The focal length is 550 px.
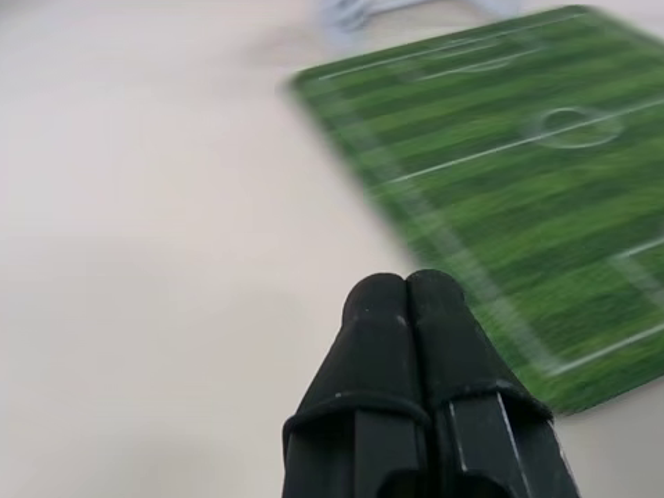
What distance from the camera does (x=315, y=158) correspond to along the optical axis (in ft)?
0.852

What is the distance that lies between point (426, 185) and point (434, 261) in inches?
1.86

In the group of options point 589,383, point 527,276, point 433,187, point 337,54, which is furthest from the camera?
point 337,54

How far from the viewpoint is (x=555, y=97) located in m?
0.270

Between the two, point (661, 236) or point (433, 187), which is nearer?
point (661, 236)

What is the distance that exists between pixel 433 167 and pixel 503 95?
0.073 meters

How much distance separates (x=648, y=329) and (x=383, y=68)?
211mm

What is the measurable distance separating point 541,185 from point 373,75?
0.428 ft

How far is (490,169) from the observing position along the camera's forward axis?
0.233 m

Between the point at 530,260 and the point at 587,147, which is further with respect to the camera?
the point at 587,147

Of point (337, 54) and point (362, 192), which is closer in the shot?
point (362, 192)

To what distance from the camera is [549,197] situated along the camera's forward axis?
0.212 meters

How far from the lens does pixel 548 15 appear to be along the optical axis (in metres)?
0.344

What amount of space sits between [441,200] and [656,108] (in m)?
0.122

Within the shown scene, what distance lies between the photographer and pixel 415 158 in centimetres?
24.7

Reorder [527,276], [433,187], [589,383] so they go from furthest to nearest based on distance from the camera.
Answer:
1. [433,187]
2. [527,276]
3. [589,383]

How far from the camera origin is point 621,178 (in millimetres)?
215

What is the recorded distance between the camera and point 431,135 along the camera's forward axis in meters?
0.260

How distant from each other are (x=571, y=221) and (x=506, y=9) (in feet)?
0.659

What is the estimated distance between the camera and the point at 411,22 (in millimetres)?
351

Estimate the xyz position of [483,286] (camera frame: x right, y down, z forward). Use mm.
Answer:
(51, 13, 182)

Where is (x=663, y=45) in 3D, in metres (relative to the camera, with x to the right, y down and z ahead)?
(0.185, -0.114, 0.297)

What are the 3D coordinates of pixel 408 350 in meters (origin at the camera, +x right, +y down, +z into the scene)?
(0.010, 0.013, 0.070)
